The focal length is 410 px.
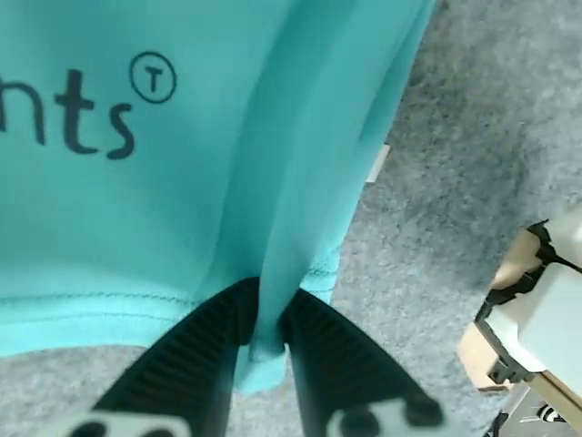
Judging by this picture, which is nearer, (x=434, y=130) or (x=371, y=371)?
(x=371, y=371)

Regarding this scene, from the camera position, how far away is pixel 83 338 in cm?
11.9

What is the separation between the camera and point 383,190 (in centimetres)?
15.0

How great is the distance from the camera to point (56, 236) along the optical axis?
0.344ft

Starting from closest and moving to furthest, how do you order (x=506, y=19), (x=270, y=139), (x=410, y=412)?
(x=410, y=412) → (x=270, y=139) → (x=506, y=19)

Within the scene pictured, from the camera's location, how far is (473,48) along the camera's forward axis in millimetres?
138

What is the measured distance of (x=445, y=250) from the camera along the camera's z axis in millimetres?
177

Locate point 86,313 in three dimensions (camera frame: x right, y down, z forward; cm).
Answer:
(-5.7, 2.7, 11.6)

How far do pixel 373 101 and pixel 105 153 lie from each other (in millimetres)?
74

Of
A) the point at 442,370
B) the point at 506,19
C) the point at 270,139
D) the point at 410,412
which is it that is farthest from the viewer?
the point at 442,370

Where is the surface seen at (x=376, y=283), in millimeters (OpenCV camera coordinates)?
(36, 27, 170)

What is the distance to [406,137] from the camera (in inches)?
5.64

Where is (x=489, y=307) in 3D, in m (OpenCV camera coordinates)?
(0.102, 0.045, 0.209)

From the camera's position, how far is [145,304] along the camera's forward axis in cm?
12.4

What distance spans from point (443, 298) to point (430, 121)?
0.087 metres

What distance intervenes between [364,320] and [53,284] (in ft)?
0.393

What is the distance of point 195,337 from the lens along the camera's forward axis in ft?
0.331

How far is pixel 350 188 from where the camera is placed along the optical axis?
0.431ft

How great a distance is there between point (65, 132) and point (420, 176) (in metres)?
0.117

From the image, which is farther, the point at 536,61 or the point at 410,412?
the point at 536,61

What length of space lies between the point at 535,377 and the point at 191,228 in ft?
0.892

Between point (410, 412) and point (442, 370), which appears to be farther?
point (442, 370)

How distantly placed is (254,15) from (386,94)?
44mm
